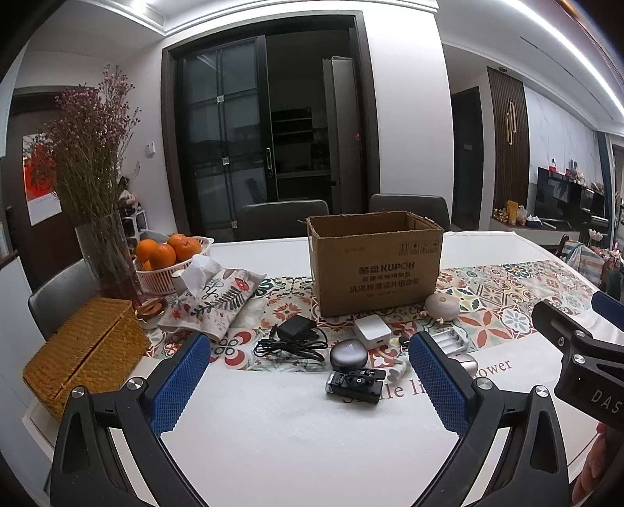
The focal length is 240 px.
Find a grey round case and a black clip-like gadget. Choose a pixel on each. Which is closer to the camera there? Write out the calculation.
Grey round case: pixel (348, 353), depth ≈ 30.9 cm
Black clip-like gadget: pixel (355, 386), depth ≈ 25.9 cm
Depths: 25.9 < 30.9
Closer to the camera: black clip-like gadget
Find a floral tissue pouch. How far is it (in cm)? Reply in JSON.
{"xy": [213, 300], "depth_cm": 39.3}
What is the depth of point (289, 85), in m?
1.496
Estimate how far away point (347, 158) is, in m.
1.666
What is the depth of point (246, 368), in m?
0.327
